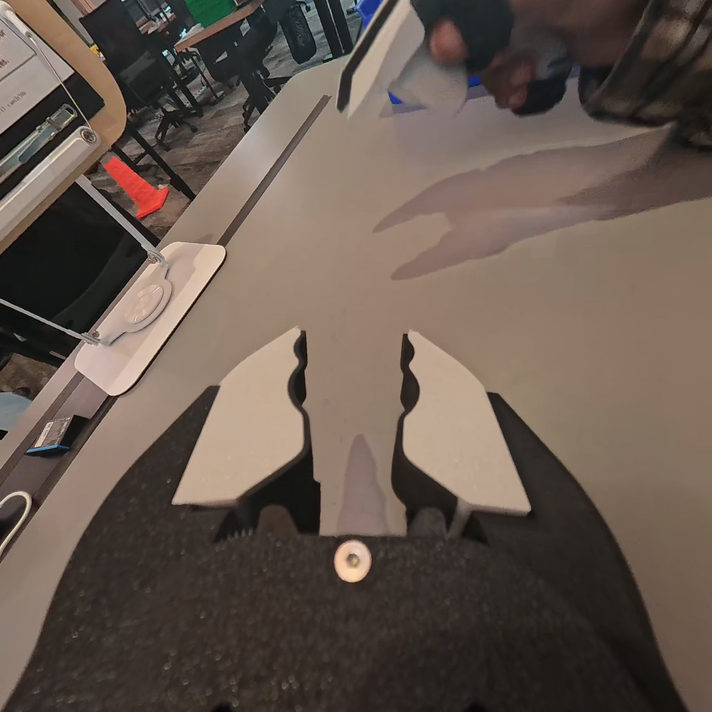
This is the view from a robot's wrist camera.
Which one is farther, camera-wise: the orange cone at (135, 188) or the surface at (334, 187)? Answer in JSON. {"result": "orange cone at (135, 188)"}
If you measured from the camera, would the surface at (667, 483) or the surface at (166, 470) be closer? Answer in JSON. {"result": "surface at (166, 470)"}
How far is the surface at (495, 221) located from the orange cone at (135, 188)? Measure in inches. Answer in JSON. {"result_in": 135.2}
